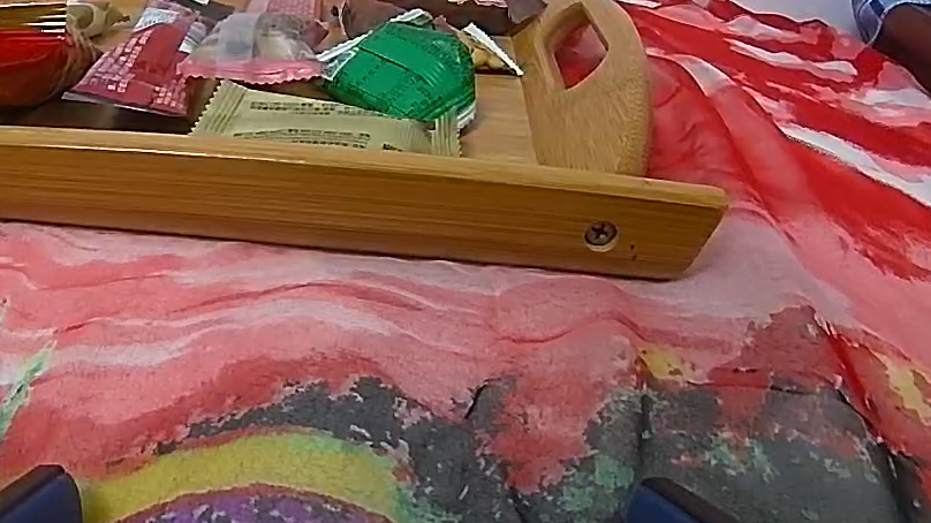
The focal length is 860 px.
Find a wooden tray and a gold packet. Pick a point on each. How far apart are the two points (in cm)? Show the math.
Wooden tray: at (549, 186), depth ~ 20.1 cm
Gold packet: at (242, 113), depth ~ 24.8 cm
Difference across the image ~ 8.3 cm
Depth difference = 24.8 - 20.1 = 4.7 cm
Distance = sqrt(difference across the image**2 + depth difference**2) = sqrt(8.3**2 + 4.7**2) = 9.5 cm
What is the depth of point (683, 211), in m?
0.201
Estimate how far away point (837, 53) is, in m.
0.518
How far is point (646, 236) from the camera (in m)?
0.206
